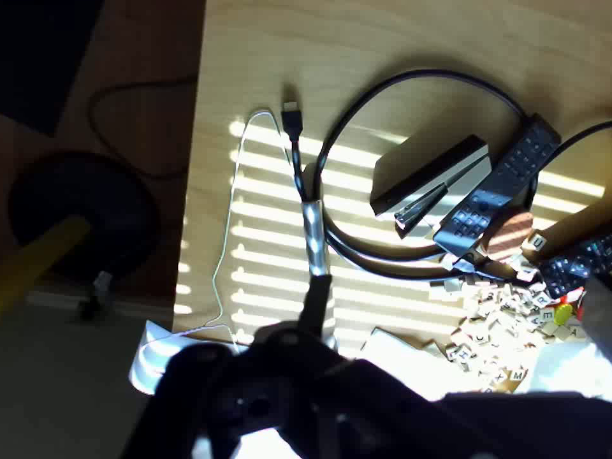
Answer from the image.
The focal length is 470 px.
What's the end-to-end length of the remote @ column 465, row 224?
about 0.177 meters
